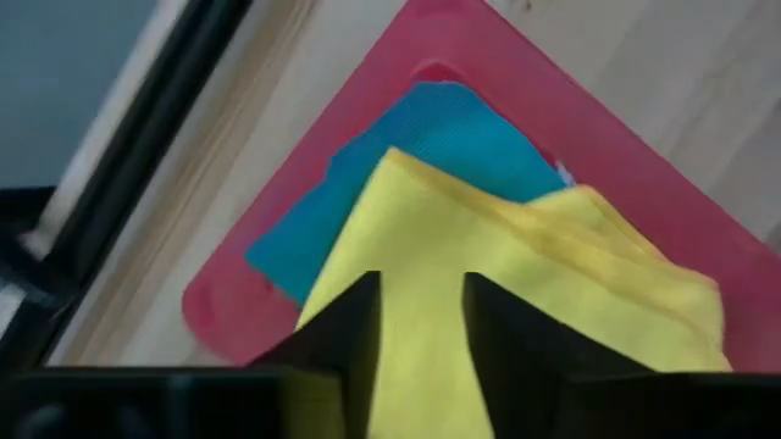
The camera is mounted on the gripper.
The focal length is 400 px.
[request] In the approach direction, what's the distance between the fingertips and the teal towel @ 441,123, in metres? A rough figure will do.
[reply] approx. 0.13 m
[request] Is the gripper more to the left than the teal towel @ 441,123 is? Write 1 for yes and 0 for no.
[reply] 1
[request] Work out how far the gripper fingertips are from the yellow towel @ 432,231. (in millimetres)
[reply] approx. 89 mm
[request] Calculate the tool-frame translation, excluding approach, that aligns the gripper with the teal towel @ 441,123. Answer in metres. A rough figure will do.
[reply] right: 0.02 m and up: 0.03 m
